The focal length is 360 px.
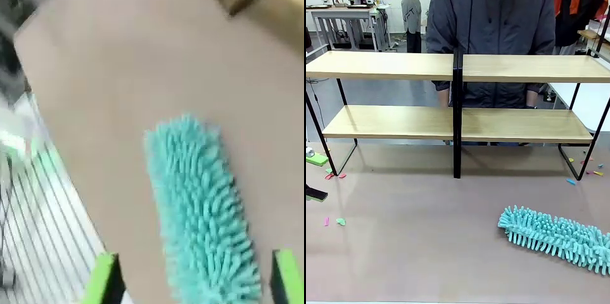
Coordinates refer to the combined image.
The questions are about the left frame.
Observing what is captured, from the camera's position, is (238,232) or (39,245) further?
(39,245)

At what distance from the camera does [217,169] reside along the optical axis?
45.5 centimetres

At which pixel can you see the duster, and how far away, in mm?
[201, 217], 432 mm

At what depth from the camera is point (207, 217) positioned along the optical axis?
0.428m

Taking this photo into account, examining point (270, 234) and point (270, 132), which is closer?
point (270, 234)

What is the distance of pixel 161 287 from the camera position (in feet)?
1.517

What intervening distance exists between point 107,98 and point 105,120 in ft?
0.162

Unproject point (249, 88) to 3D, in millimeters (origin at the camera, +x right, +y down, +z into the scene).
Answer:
(141, -95, 507)

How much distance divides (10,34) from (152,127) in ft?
6.468

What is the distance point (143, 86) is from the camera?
626 mm

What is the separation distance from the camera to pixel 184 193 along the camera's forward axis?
0.456 metres

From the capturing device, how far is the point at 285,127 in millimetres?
453

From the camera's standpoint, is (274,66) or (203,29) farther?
(203,29)

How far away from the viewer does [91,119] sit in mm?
668

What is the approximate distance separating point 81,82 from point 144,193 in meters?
0.316

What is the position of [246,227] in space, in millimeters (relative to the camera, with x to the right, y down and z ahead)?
(117, 94, 428)

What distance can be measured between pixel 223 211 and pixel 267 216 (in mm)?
57

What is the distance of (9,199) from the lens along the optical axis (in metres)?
0.954
